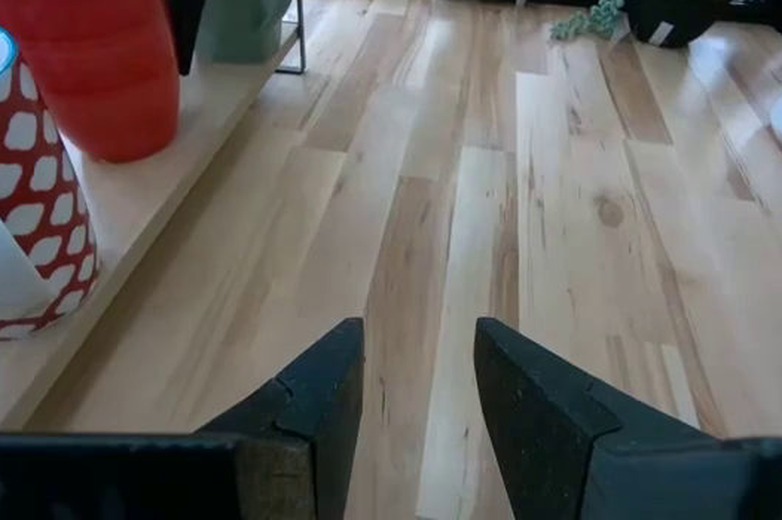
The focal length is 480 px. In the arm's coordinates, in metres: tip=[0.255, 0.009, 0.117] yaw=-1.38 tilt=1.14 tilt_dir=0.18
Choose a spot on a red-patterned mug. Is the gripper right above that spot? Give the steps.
Red-patterned mug: pixel (0, 259)
Going straight down, the gripper lands: below the picture
Gap right in the picture ≈ -0.126 m
Gap up in the picture ≈ 0.038 m
Picture right, in the arm's axes = (cos(yaw), sin(yaw)) = (cos(-1.38), sin(-1.38)) = (0.190, -0.982)
Picture up, in the arm's axes = (-sin(yaw), cos(yaw)) = (0.982, 0.190)
Move = gap right × picture right + gap up × picture up = -0.126 × (0.190, -0.982) + 0.038 × (0.982, 0.190) = (0.013, 0.131) m
Goal = tip + move = (0.255, 0.009) + (0.013, 0.131) = (0.268, 0.140) m
Distance to move = √(0.013² + 0.131²) = 0.132 m
Lined up (within 0.02 m)? 0.132 ≥ 0.02, so no
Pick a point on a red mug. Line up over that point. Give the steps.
Red mug: pixel (89, 30)
Going straight down, the gripper lands: below the picture
Gap right in the picture ≈ -0.149 m
Gap up in the picture ≈ 0.171 m
Picture right, in the arm's axes = (cos(yaw), sin(yaw)) = (cos(-1.38), sin(-1.38)) = (0.190, -0.982)
Picture up, in the arm's axes = (-sin(yaw), cos(yaw)) = (0.982, 0.190)
Move = gap right × picture right + gap up × picture up = -0.149 × (0.190, -0.982) + 0.171 × (0.982, 0.190) = (0.140, 0.179) m
Goal = tip + move = (0.255, 0.009) + (0.140, 0.179) = (0.395, 0.188) m
Distance to move = √(0.140² + 0.179²) = 0.227 m
Lined up already (within 0.02 m)? 0.227 ≥ 0.02, so no
